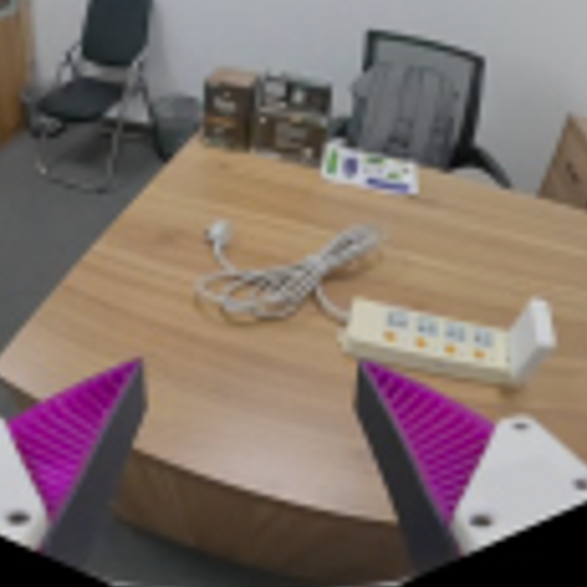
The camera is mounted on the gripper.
What's the z-distance of the charger seen at [533, 329] from the camera? Round it. 0.49 meters.
Identify the one closer to the camera: the spot at pixel [2, 155] or the wooden desk seen at [170, 395]. The wooden desk seen at [170, 395].
How far away from the viewer does the white power strip seen at [431, 329] sit? Round it. 0.57 meters.
Measure the wooden desk seen at [170, 395] to the white power strip seen at [431, 329], straight line. Round it. 0.33 meters.
So how far away from us is the spot at pixel [145, 426] in this picture? Round it. 0.46 meters.
Work out how far the spot at pixel [160, 390] is from the camera's viewpoint. Round it. 0.50 meters.
